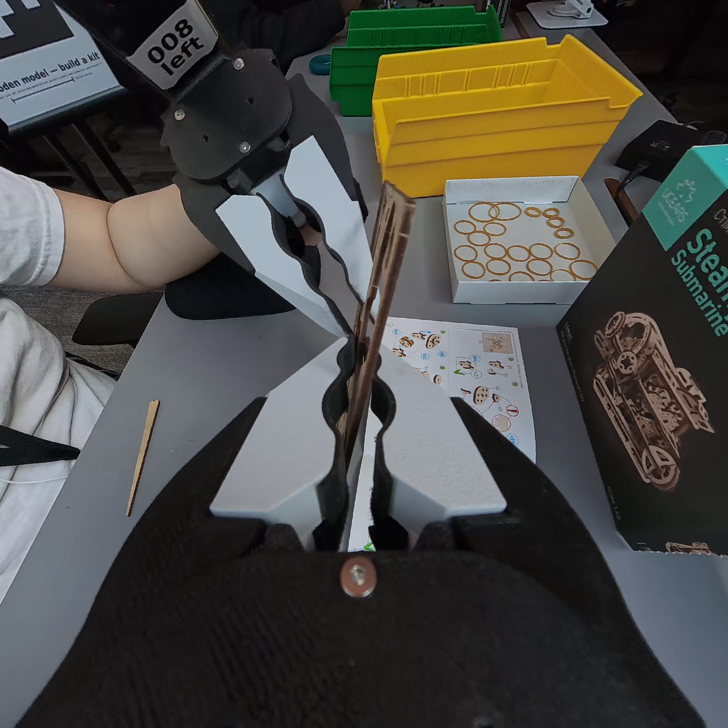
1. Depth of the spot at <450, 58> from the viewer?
Its depth is about 0.46 m.
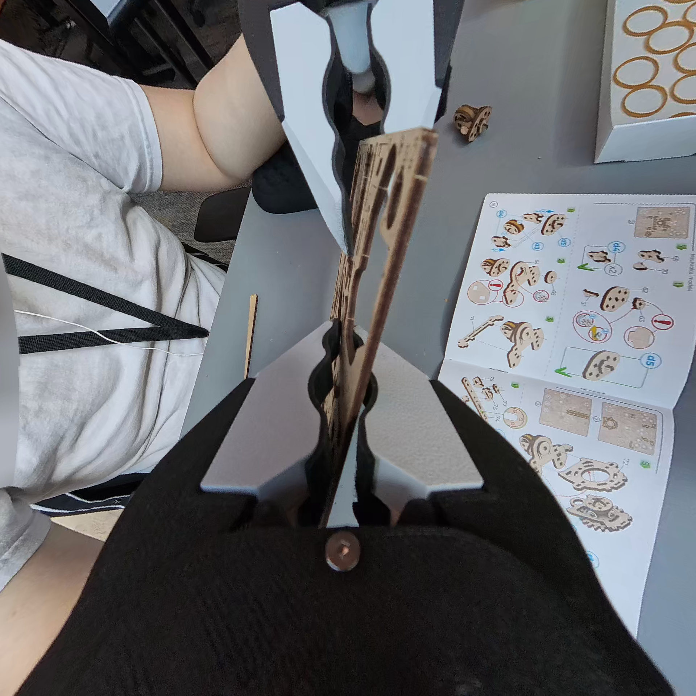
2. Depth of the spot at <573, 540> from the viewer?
Its depth is about 0.06 m.
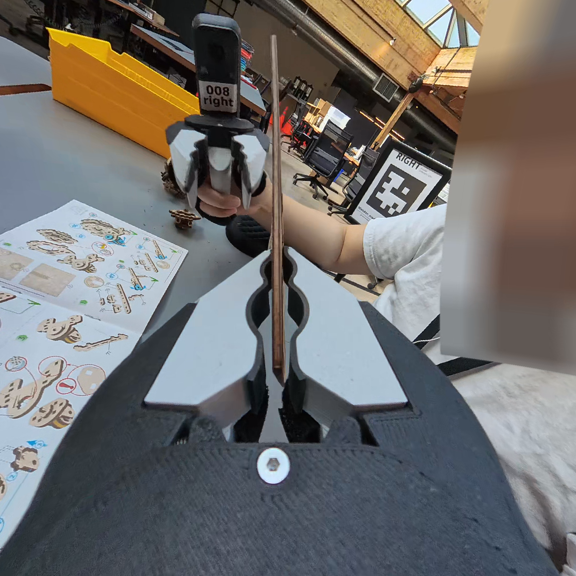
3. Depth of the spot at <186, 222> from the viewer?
Its depth is about 0.38 m.
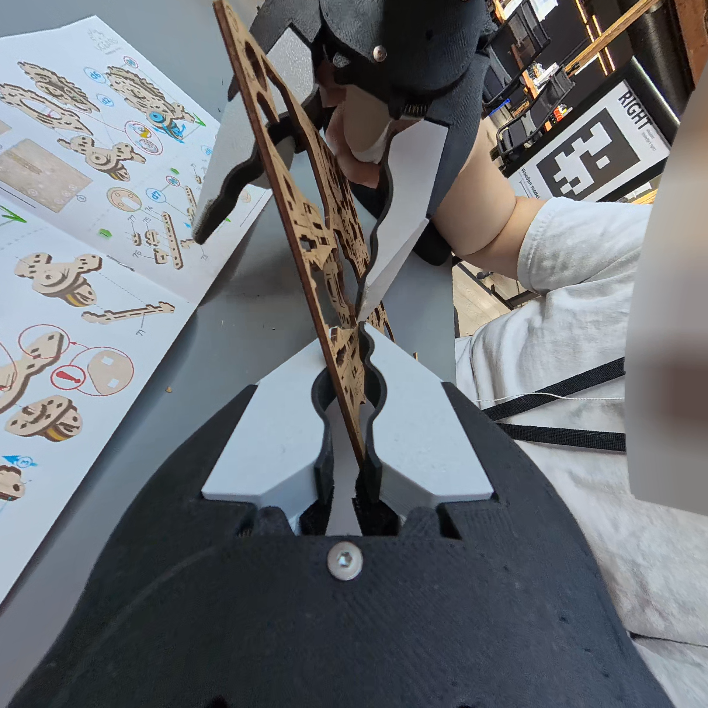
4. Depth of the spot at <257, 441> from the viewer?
Its depth is about 0.08 m.
